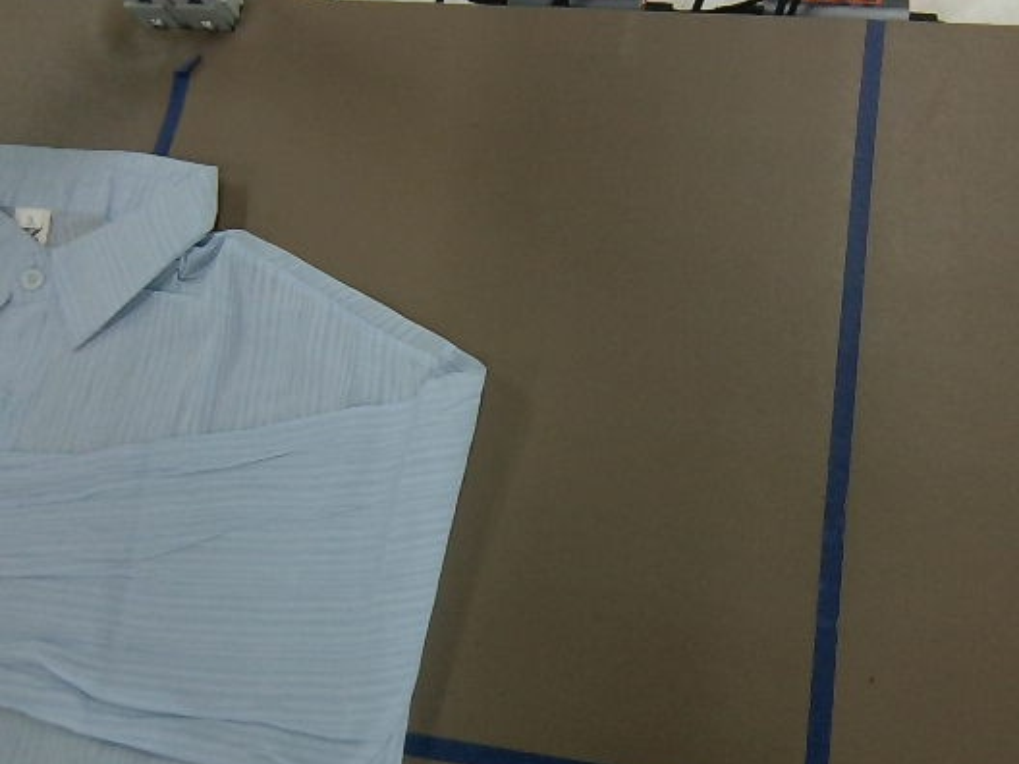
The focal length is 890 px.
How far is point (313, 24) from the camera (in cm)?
53.7
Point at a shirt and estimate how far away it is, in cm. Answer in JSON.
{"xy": [234, 436], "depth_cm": 46.4}
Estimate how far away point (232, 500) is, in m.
0.454
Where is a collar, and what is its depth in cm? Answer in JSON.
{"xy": [157, 203], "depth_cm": 50.5}
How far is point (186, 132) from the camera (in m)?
0.525
